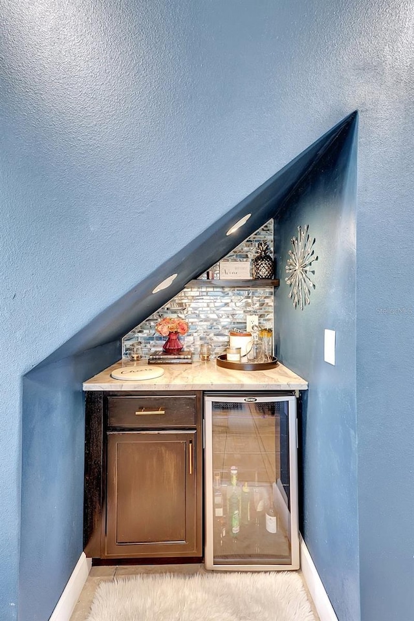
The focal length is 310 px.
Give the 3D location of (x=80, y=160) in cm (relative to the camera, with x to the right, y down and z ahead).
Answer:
(-47, -55, 116)

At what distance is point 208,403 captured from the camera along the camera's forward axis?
171cm

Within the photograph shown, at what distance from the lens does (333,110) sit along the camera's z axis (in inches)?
46.4

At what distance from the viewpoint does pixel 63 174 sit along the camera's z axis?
45.5 inches

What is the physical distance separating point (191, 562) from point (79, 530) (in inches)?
25.2

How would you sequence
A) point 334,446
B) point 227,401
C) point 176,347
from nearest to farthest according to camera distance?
point 334,446
point 227,401
point 176,347

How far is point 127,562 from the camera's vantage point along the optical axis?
1734 mm

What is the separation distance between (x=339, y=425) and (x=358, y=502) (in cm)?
27

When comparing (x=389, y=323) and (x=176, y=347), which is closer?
(x=389, y=323)

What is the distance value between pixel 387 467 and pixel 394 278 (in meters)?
0.70

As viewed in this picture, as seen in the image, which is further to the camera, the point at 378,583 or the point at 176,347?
the point at 176,347

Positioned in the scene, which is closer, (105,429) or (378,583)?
(378,583)

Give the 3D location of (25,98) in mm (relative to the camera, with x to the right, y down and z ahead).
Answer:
(-652, -761, 1130)

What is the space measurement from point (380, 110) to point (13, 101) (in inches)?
52.6

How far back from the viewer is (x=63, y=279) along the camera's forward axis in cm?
117

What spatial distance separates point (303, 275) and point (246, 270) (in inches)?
26.2

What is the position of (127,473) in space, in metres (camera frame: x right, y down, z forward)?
(-0.43, 0.88, 1.71)

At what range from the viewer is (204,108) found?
1188 millimetres

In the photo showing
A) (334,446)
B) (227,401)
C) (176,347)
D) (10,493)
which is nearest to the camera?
(10,493)

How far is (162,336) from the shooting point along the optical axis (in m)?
2.44

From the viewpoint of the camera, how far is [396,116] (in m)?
1.18

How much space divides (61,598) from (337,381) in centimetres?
154

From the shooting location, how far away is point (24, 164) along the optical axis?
1.14m
